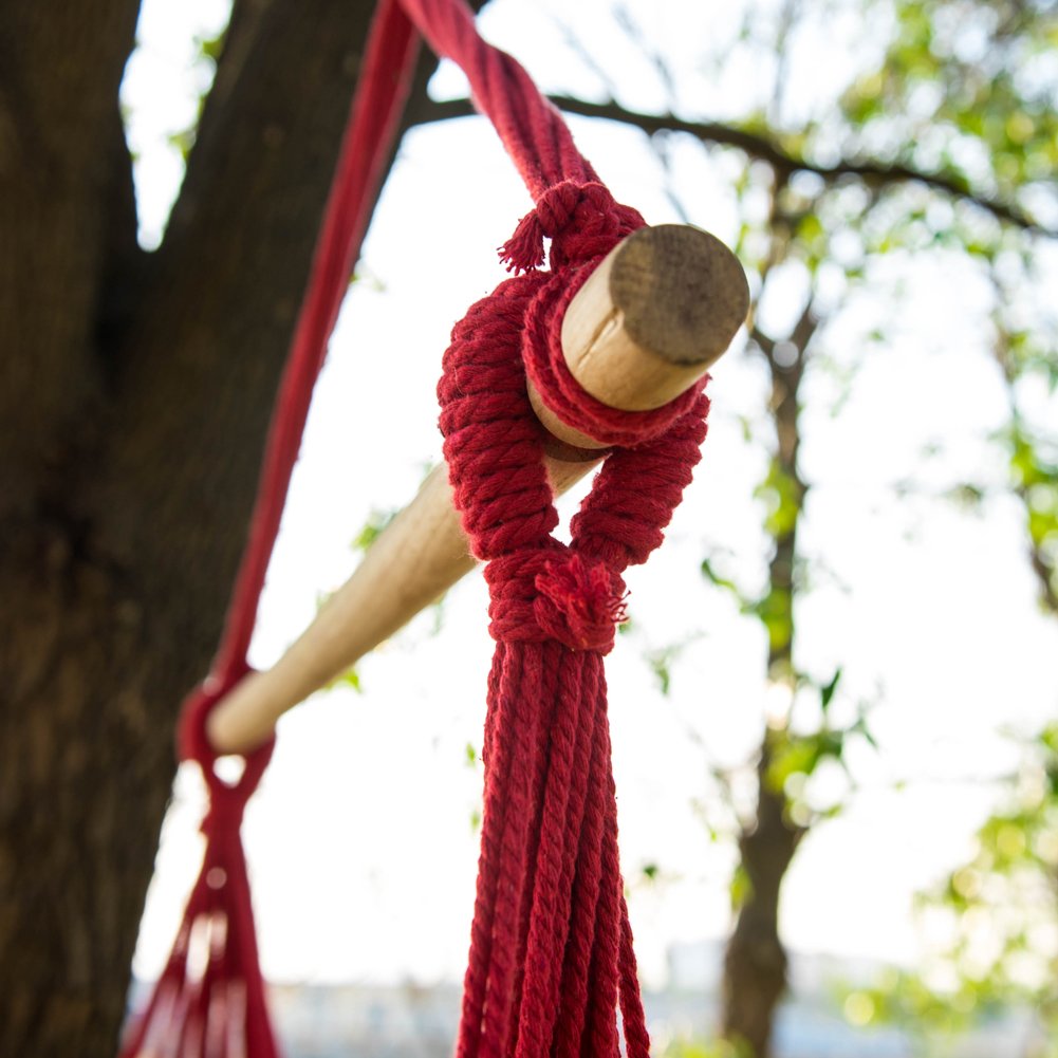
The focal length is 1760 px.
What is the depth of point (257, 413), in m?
2.02
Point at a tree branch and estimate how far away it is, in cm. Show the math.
Position in the image: (777, 153)
Edge pixels: (432, 106), (1057, 233)
Size in pixels = √((1057 - 432)² + (233 - 106)²) = 638 px
Physical size ≈ 81.0 cm
Depth = focal length · physical size / size in pixels = 1760 · 81.0 / 638 = 223.4 cm
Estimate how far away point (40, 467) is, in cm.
189.3
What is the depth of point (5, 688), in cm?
178.2
